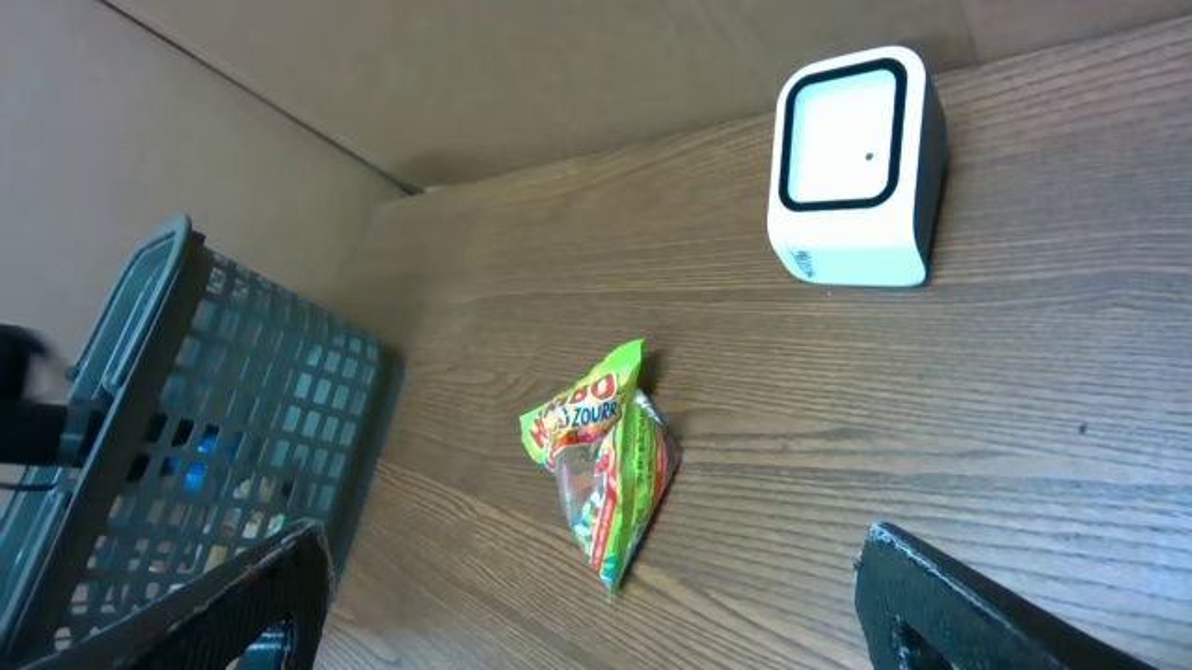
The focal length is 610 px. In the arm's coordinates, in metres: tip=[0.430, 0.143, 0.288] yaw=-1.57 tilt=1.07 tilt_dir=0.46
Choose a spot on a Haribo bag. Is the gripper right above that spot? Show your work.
Haribo bag: pixel (593, 434)
Going straight down, the gripper lands at: (965, 618)
Error right in the image ≈ -0.202 m
Error up in the image ≈ 0.124 m
Image right, in the arm's axes = (cos(yaw), sin(yaw)) = (cos(-1.57), sin(-1.57)) = (0.001, -1.000)
Image up, in the arm's axes = (-sin(yaw), cos(yaw)) = (1.000, 0.001)
Move = error right × image right + error up × image up = -0.202 × (0.001, -1.000) + 0.124 × (1.000, 0.001) = (0.124, 0.202) m
Target = tip + move = (0.430, 0.143) + (0.124, 0.202) = (0.554, 0.345) m
Length of the move = √(0.124² + 0.202²) = 0.237 m
Lined up (within 0.02 m)? 0.237 ≥ 0.02, so no
